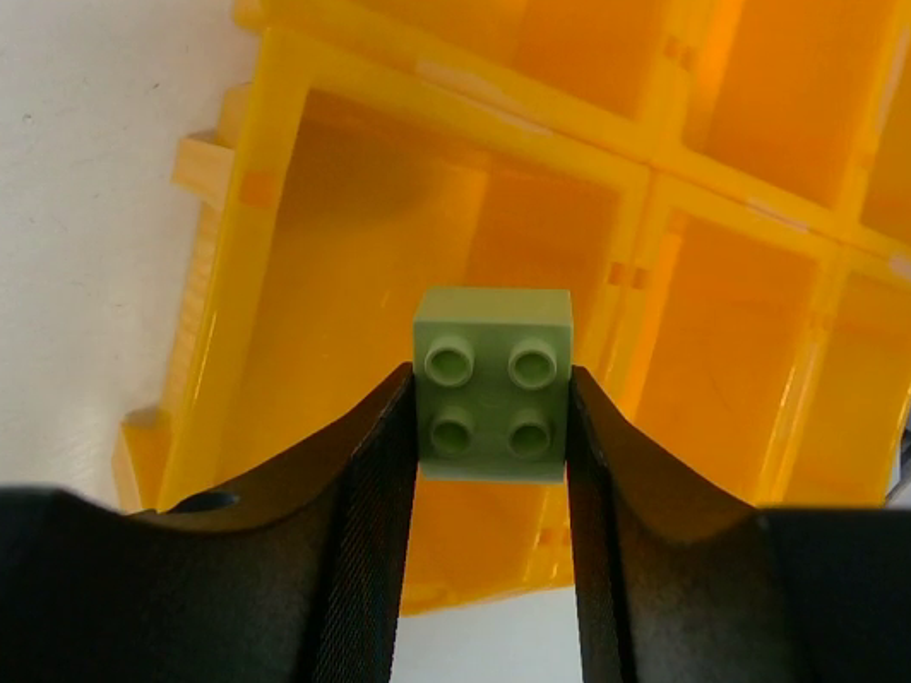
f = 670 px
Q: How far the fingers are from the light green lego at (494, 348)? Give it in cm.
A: 2.2 centimetres.
